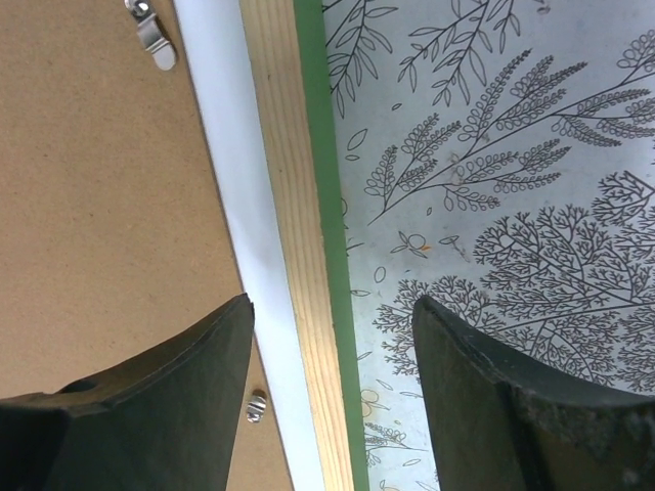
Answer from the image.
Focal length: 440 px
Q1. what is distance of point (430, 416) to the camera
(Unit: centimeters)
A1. 12.0 centimetres

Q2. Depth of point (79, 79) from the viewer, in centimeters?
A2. 15.0 centimetres

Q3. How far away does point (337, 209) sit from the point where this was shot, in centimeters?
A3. 15.1 centimetres

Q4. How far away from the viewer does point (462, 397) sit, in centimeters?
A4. 8.9 centimetres

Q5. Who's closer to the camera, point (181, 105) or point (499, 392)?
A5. Point (499, 392)

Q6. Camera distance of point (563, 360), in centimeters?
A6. 15.4 centimetres

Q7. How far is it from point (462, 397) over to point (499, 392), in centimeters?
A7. 2.1 centimetres

